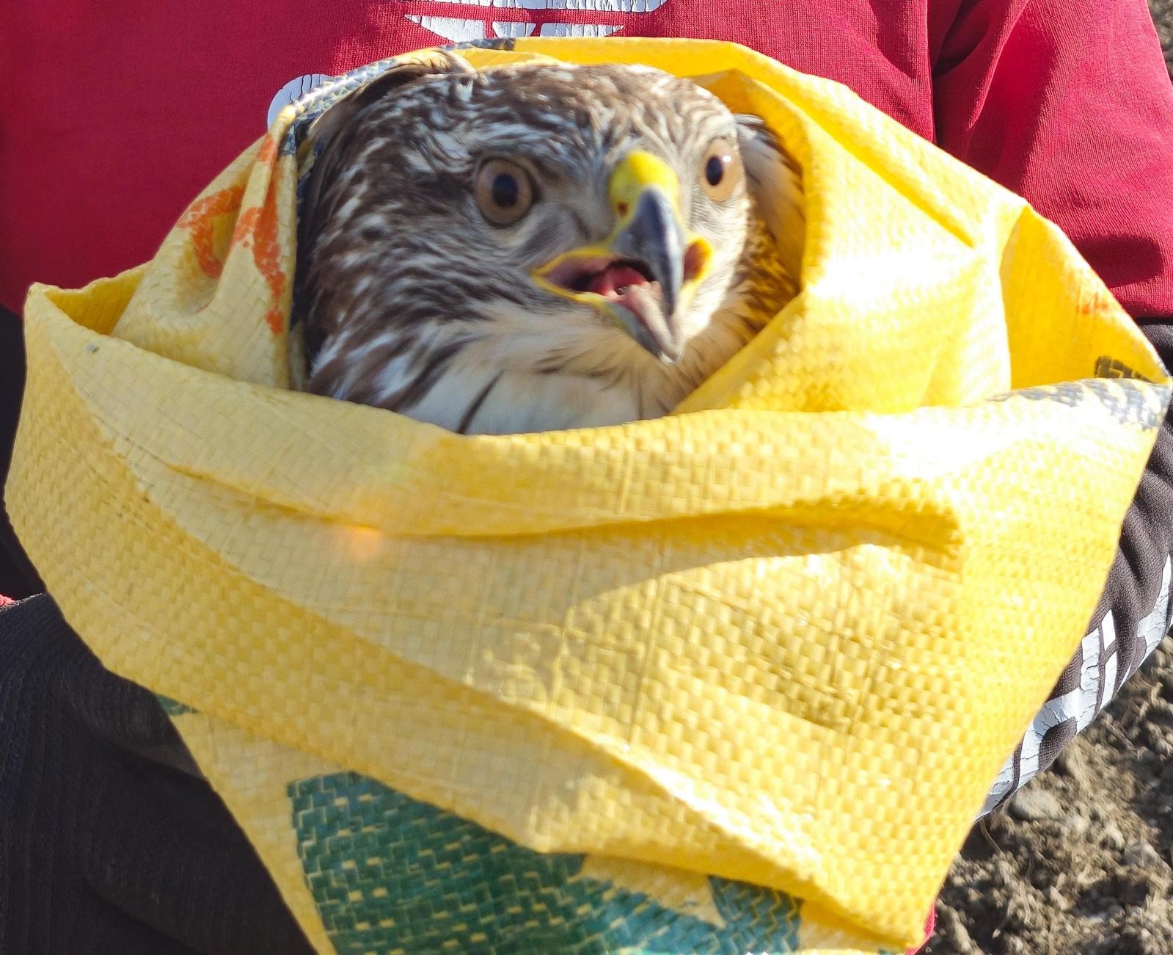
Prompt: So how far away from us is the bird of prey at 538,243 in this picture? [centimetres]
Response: 28.4 centimetres.

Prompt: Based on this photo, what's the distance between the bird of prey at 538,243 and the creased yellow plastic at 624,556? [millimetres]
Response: 60 millimetres.

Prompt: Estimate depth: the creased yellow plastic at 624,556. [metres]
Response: 0.259 metres.

